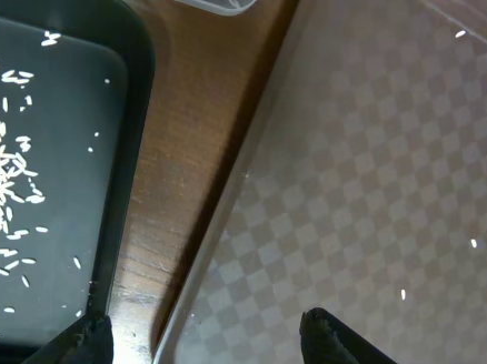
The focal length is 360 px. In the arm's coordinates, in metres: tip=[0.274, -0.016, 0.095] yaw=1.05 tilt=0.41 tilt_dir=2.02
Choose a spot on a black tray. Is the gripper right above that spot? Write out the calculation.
Black tray: pixel (86, 104)
Going straight down, the gripper lands at: (155, 238)
Gap right in the image ≈ -0.034 m
Gap up in the image ≈ 0.069 m
Image right, in the arm's axes = (cos(yaw), sin(yaw)) = (cos(1.05), sin(1.05)) = (0.498, 0.867)
Image up, in the arm's axes = (-sin(yaw), cos(yaw)) = (-0.867, 0.498)
Move = gap right * image right + gap up * image up = -0.034 * (0.498, 0.867) + 0.069 * (-0.867, 0.498) = (-0.077, 0.005) m
Goal = tip + move = (0.274, -0.016) + (-0.077, 0.005) = (0.197, -0.011) m
Length of the move = sqrt((-0.077)^2 + 0.005^2) = 0.077 m
Lined up (within 0.02 m)? 0.077 >= 0.02, so no
